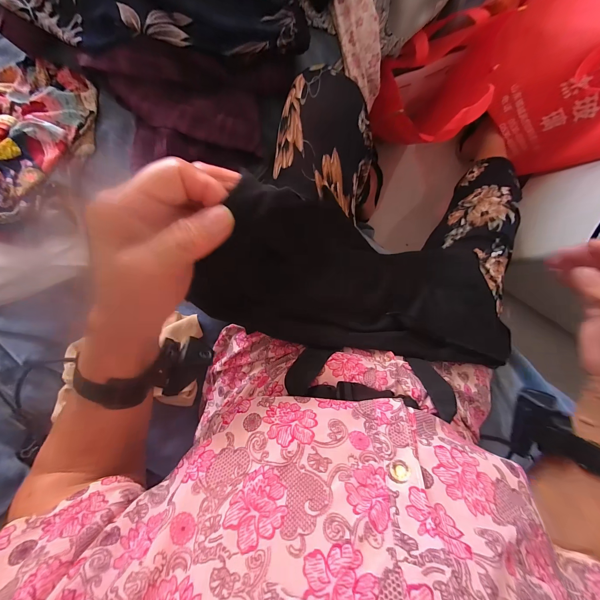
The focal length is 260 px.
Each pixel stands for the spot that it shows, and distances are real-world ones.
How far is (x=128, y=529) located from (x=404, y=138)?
0.68 metres

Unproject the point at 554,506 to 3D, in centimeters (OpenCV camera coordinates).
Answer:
(27.0, 22.0, 28.2)

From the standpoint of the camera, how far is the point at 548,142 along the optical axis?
2.105 feet

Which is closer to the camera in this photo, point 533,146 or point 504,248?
point 504,248

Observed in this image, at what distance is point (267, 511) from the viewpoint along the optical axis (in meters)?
0.15

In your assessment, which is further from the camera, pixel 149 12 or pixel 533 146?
pixel 533 146

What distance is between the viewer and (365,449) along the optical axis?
0.602ft

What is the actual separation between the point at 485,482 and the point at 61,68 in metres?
0.62

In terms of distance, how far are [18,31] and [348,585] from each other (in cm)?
61.4

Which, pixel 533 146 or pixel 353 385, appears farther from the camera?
pixel 533 146

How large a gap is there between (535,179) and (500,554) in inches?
33.59

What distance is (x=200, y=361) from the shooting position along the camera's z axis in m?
0.26

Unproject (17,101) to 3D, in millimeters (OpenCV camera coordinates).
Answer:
(-369, -259, 345)

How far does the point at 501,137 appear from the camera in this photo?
0.63 meters

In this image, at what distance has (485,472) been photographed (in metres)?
0.18

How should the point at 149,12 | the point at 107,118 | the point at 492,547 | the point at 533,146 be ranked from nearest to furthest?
1. the point at 492,547
2. the point at 149,12
3. the point at 107,118
4. the point at 533,146

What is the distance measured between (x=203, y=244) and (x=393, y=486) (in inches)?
7.42

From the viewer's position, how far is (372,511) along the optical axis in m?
0.15

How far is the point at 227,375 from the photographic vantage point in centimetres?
34.4

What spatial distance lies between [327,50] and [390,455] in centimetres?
50.3

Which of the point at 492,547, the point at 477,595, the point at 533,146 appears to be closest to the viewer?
the point at 477,595

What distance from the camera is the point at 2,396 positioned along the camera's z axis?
357 mm

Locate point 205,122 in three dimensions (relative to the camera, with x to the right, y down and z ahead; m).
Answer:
(-0.119, -0.226, 0.336)
